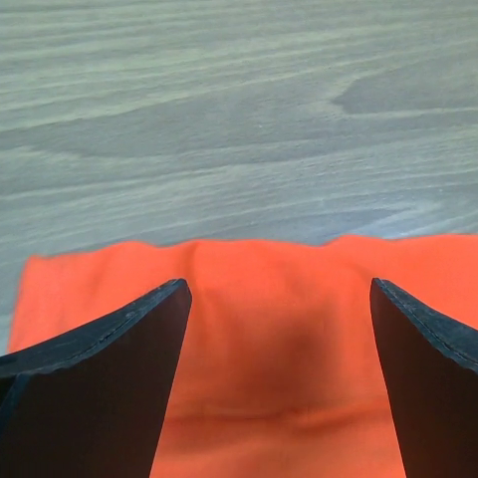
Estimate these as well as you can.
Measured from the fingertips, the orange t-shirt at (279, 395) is 6.5 centimetres away.
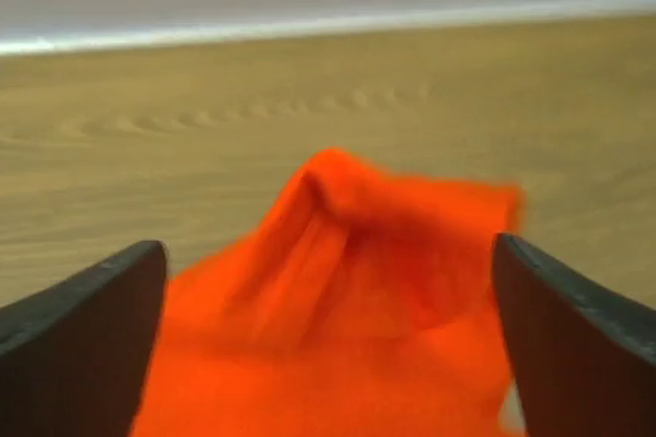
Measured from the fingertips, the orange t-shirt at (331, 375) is 21.8 centimetres away.
